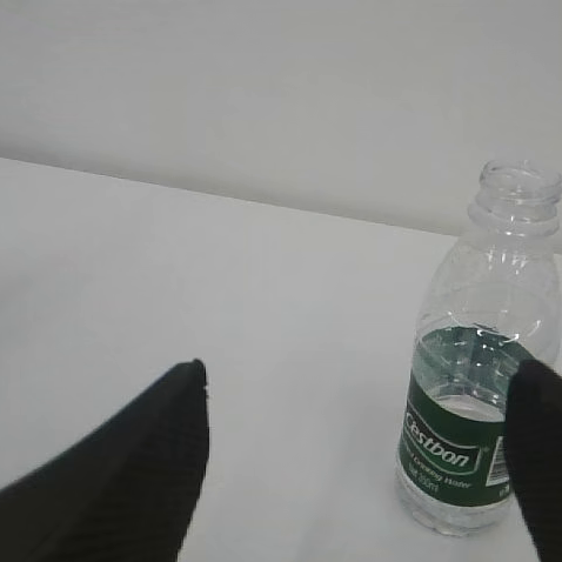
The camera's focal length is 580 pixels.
**Question:** Along the gripper's pointing direction, how far is the fingertip plane from the bottle?
(A) 8.2 cm
(B) 4.0 cm
(C) 5.7 cm
**Answer:** A

**Question:** The bottle: left or right of the hand?
(A) left
(B) right
**Answer:** B

